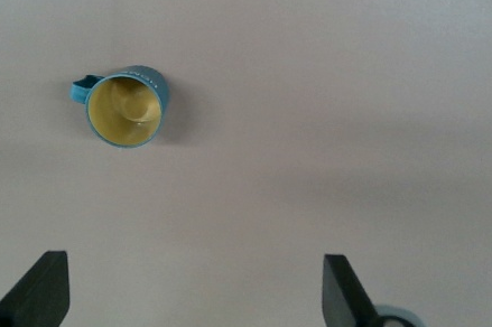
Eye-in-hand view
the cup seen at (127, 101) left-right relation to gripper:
left
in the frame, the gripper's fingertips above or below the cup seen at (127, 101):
below
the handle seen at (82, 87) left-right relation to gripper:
left
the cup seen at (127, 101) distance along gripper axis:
16in
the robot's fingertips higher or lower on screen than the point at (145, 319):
higher
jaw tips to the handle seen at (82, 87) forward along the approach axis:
13in
